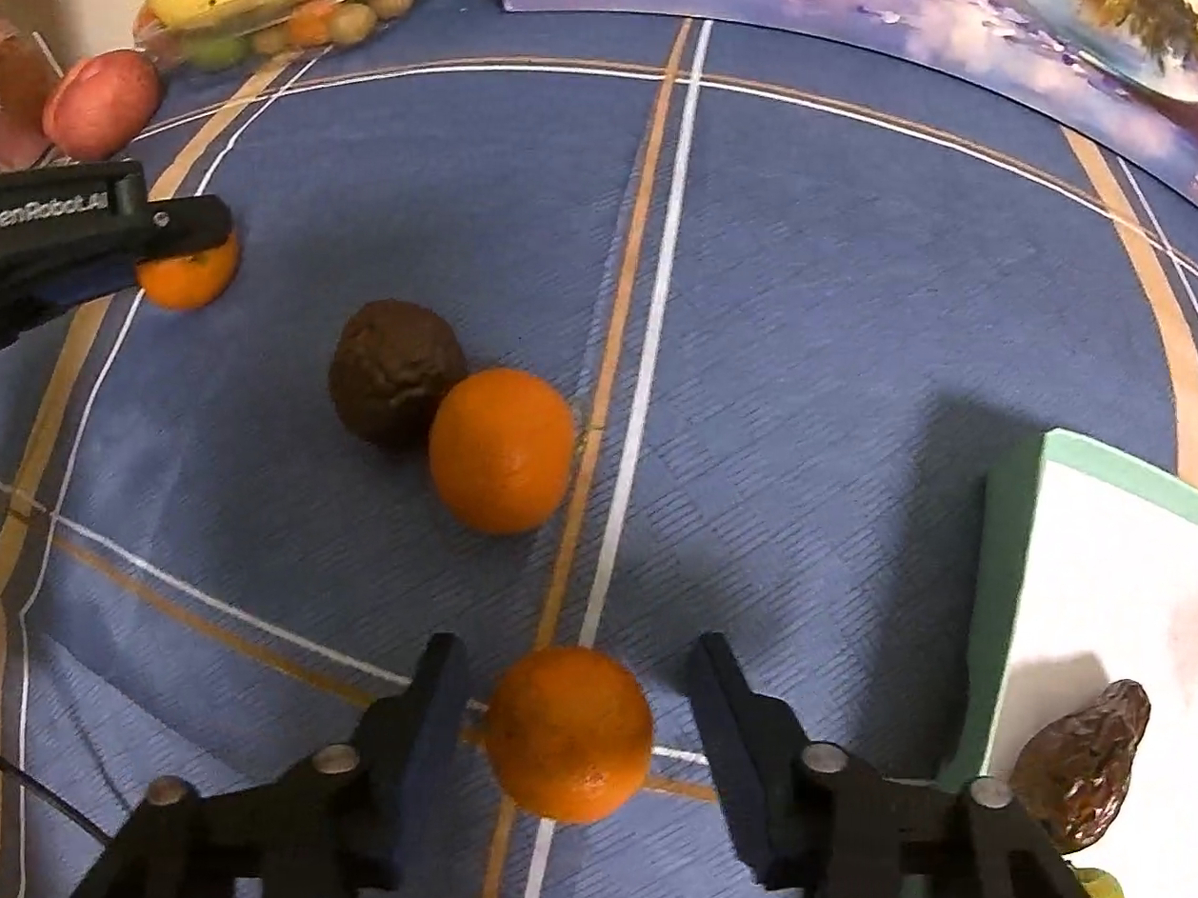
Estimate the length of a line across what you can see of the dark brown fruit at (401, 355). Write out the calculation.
Real size ~ 3.5 cm
Opposite edges: (353, 434), (430, 310)
Apparent size = sqrt((430 - 353)**2 + (434 - 310)**2) = 146 px
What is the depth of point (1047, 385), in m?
0.131
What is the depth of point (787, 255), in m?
0.151
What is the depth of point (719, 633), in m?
0.115
